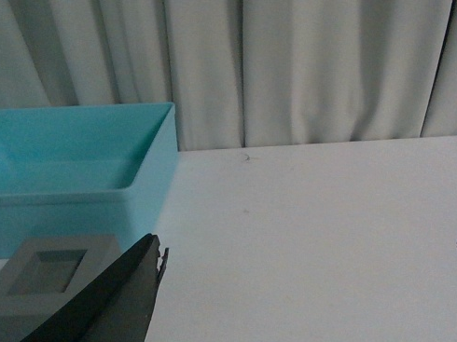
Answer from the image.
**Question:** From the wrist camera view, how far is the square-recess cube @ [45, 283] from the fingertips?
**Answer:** Close to 330 millimeters.

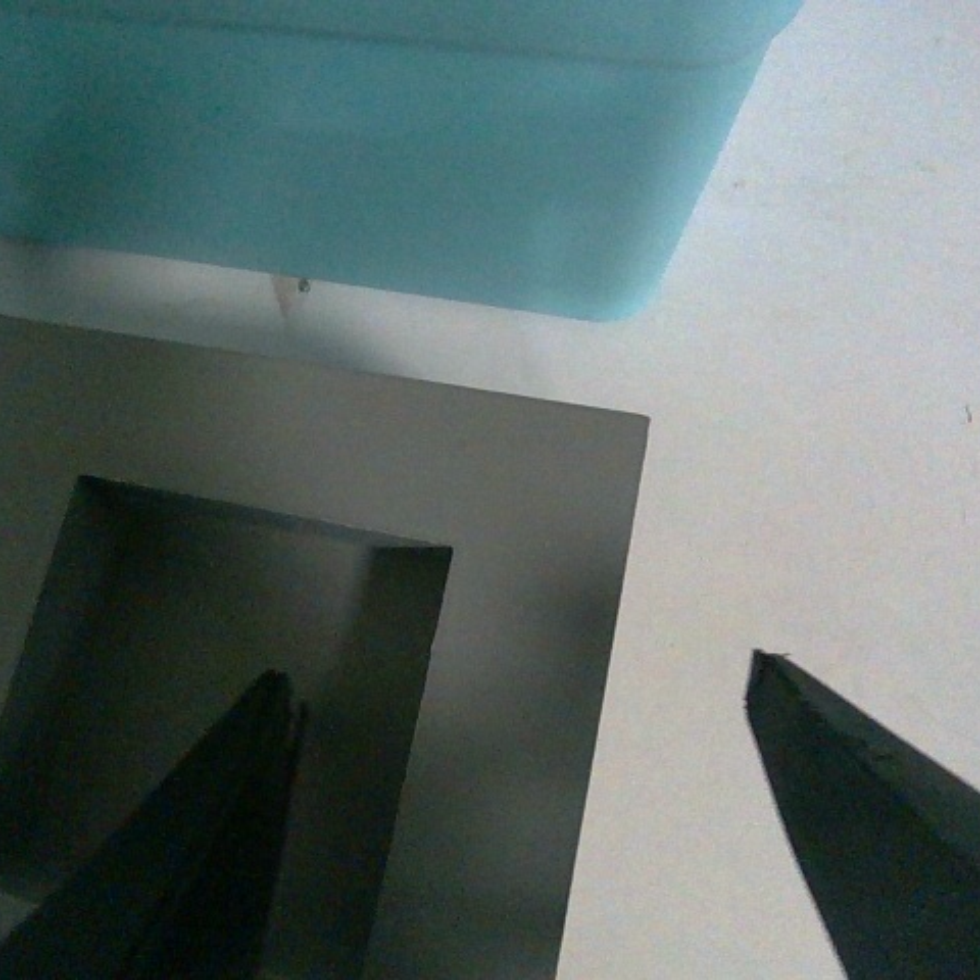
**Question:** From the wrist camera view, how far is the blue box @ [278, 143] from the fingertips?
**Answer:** Close to 95 millimeters.

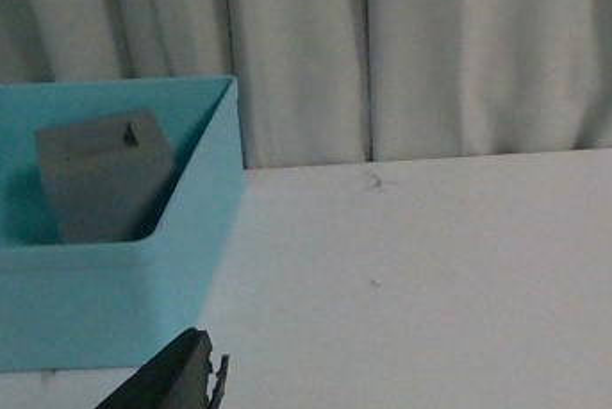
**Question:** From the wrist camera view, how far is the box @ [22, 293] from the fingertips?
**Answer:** Close to 391 millimeters.

